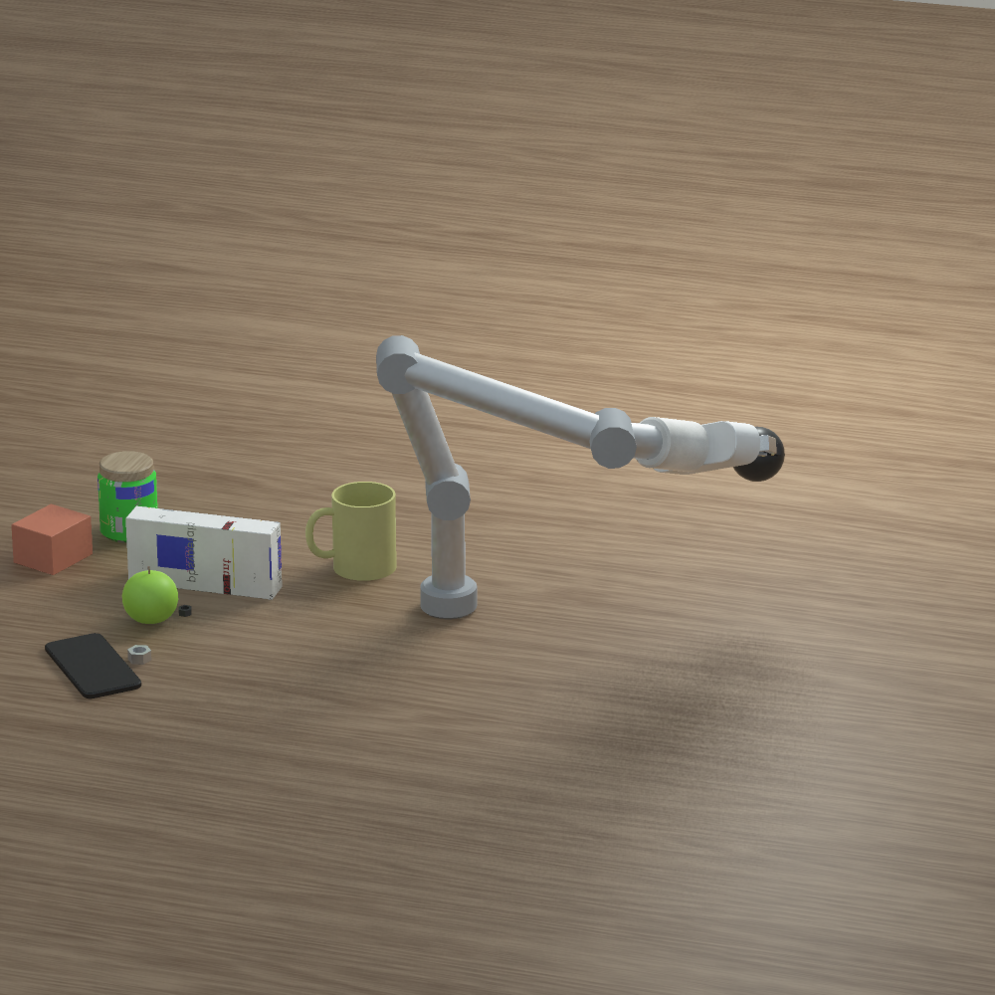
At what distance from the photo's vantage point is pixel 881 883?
4.262 m

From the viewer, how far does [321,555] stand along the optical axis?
497.5cm

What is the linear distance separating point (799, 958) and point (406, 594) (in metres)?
0.993

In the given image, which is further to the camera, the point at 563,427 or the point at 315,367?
the point at 315,367

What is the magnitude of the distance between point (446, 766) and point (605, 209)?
1894mm

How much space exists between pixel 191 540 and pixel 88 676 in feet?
0.934

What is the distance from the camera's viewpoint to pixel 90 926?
4.181 metres

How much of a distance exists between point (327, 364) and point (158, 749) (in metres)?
1.195

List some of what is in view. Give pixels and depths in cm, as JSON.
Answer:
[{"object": "mug", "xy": [359, 530], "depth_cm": 493.8}, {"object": "nut", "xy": [139, 655], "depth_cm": 474.6}]

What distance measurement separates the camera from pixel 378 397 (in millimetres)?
5517

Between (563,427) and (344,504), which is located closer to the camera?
(563,427)

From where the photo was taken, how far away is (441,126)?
6595 mm

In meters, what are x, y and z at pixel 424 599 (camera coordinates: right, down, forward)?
(-0.092, 0.128, 4.867)

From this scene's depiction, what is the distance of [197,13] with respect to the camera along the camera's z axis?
7188 millimetres

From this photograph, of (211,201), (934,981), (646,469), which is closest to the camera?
(934,981)

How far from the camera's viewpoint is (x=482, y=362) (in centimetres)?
563.4

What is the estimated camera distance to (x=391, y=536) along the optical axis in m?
4.965

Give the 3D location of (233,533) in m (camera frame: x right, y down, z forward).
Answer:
(-0.334, 0.046, 4.892)
